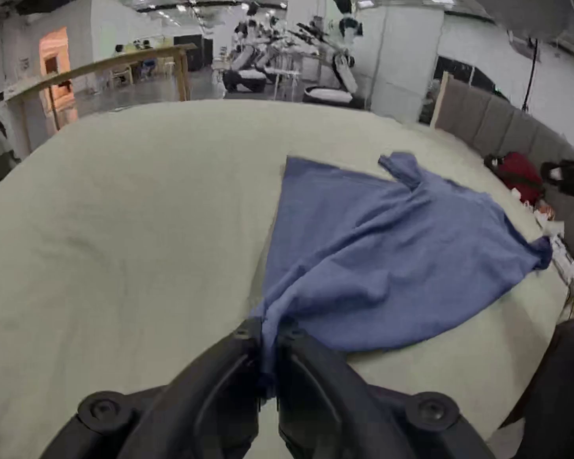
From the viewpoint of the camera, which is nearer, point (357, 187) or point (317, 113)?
point (357, 187)

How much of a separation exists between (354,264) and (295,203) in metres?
0.128

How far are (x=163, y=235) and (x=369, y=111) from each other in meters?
3.709

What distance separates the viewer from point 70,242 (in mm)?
209

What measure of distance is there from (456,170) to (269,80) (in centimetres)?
360.4

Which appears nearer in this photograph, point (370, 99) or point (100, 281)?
point (100, 281)

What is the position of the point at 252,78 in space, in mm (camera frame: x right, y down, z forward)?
(-505, -2364, 2967)

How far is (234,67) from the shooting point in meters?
2.917

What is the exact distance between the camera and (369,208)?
1.041 feet

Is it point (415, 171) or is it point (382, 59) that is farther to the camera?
point (382, 59)

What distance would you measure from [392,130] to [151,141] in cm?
86.4

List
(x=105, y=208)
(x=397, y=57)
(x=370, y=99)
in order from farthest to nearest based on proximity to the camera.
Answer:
(x=370, y=99) → (x=397, y=57) → (x=105, y=208)

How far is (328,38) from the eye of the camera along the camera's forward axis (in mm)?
1684

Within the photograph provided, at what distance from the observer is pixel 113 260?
0.209m

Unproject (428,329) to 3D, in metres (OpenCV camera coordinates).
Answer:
(0.150, 0.104, 0.192)

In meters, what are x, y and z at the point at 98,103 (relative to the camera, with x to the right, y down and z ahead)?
(-3.980, -2.717, 3.124)

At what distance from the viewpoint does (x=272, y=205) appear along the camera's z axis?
315 mm

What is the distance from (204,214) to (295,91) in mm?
3332

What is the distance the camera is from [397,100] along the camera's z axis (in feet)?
8.377

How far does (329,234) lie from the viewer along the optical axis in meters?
0.279

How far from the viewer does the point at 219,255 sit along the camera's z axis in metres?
0.239

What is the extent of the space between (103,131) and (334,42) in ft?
7.462

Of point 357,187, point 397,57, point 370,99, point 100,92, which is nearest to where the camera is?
point 357,187
